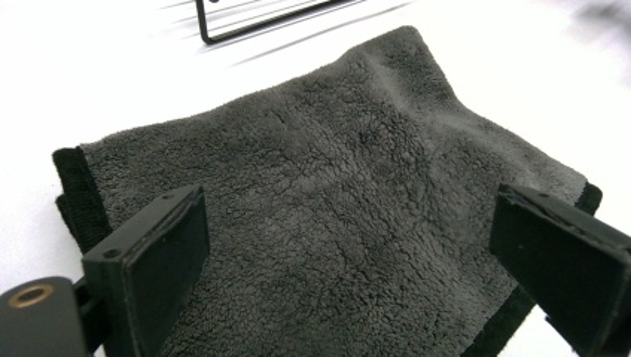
<question>Quick one: point (x=384, y=34) or point (x=261, y=164), which is farther out from the camera?</question>
<answer>point (x=384, y=34)</answer>
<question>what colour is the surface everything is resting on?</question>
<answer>The surface is white.</answer>
<question>I need to know: is point (x=328, y=48) nearer the camera than the fuzzy towel seen at (x=335, y=223) is?</question>
<answer>no</answer>
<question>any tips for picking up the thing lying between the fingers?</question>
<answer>Pinch a raised fold or an edge and lift slowly, since it's soft and will sag.</answer>
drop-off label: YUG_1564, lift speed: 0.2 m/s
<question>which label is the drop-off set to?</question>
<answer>The drop-off label is YUG_1564.</answer>
<question>need distance point (x=54, y=210) to the fuzzy towel seen at (x=335, y=223)</question>
<answer>11.9 centimeters</answer>
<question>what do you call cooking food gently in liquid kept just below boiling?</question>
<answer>Simmering</answer>
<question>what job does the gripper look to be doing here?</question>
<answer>It looks like it's about to grasp or fold the cloth, or has just let go of it.</answer>
<question>Determine whether point (x=368, y=136) or point (x=219, y=26) is closer to the camera.</question>
<answer>point (x=368, y=136)</answer>
